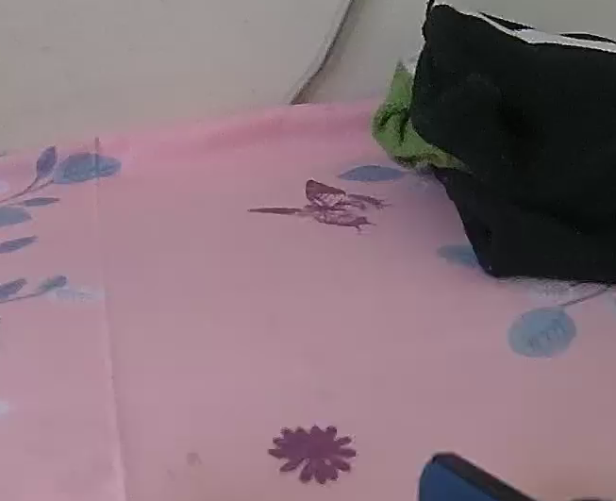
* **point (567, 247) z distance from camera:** 0.30 metres
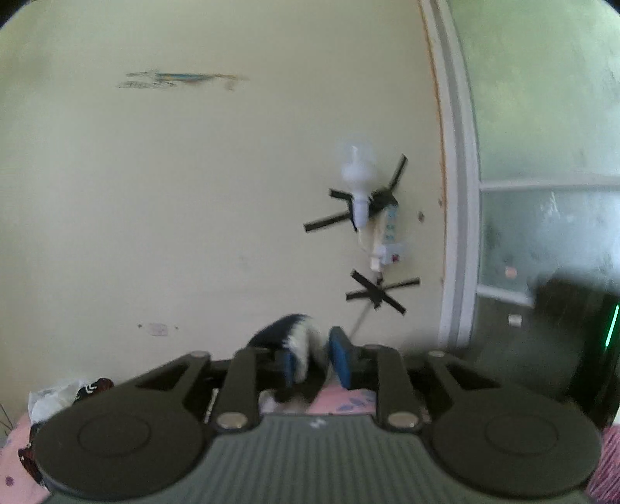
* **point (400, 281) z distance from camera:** 0.72 metres
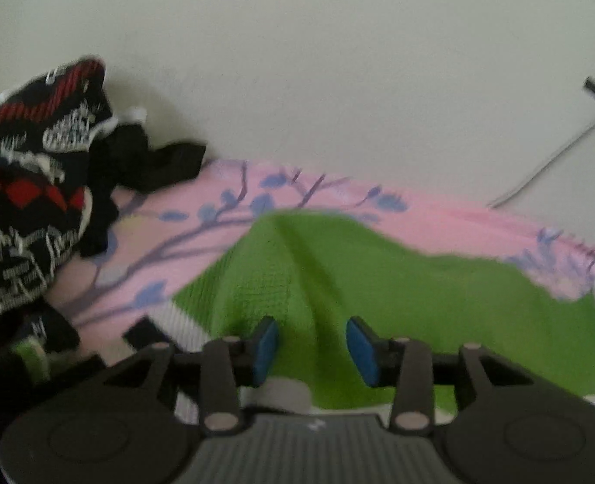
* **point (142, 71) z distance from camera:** 0.28 metres
